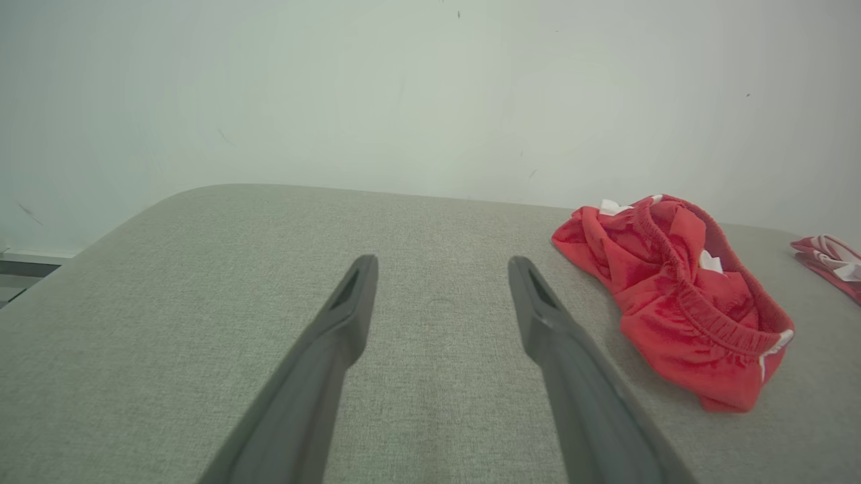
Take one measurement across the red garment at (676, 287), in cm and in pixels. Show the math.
Real size: about 17.1 cm
Edge pixels: (619, 213), (758, 393)
Size in the image = sqrt((758 - 619)^2 + (393 - 213)^2) = 227 px
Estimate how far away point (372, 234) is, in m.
0.353
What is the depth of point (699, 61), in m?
0.563
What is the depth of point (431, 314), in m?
0.259
